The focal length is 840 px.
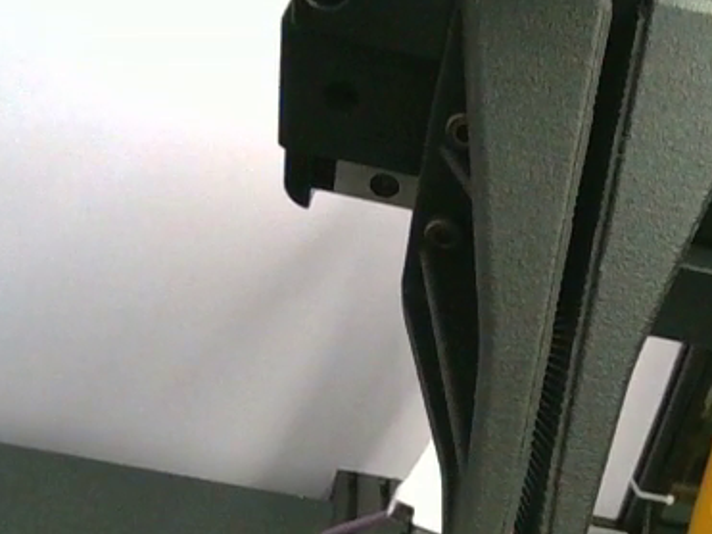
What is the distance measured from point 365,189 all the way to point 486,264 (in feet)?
0.193

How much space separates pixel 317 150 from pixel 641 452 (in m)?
0.697

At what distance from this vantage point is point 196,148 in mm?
684

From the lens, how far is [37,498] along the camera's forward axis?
65.6 centimetres

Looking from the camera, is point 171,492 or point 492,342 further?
point 171,492

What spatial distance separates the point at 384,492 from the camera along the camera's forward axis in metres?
0.744

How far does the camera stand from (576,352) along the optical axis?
108mm

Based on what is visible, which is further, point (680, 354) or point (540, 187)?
point (680, 354)

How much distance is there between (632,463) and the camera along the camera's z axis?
767 mm

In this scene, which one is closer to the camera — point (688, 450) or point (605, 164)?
point (605, 164)

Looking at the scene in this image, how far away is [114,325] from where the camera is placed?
72.2 cm

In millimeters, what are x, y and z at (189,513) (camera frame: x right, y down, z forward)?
(-129, 195, 673)

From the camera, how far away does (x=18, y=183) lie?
27.43 inches

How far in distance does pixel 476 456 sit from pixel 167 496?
62.7cm

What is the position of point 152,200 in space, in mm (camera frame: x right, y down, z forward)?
(-155, -50, 696)

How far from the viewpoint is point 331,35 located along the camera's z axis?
0.447ft

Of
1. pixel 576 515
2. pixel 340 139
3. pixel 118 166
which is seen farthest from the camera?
pixel 118 166

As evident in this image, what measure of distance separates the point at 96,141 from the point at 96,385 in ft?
0.658

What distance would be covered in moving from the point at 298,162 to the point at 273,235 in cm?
54.1

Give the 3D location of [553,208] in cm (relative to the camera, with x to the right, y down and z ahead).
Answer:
(2.6, -0.8, 10.8)

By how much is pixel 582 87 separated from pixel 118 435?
2.285 ft

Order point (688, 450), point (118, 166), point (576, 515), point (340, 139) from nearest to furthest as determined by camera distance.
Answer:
point (576, 515)
point (340, 139)
point (118, 166)
point (688, 450)

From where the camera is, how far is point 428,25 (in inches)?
5.07
